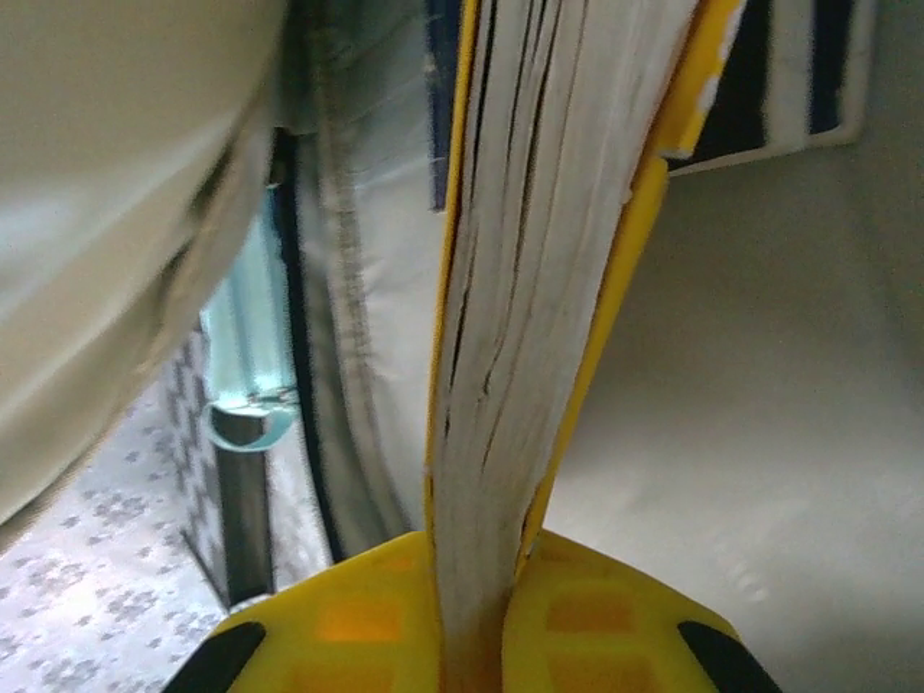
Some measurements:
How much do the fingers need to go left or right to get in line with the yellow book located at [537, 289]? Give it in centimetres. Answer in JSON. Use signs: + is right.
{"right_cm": 0.7}
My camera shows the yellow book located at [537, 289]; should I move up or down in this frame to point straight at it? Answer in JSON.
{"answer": "up"}
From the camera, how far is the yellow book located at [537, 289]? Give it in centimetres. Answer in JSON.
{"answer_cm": 5.9}
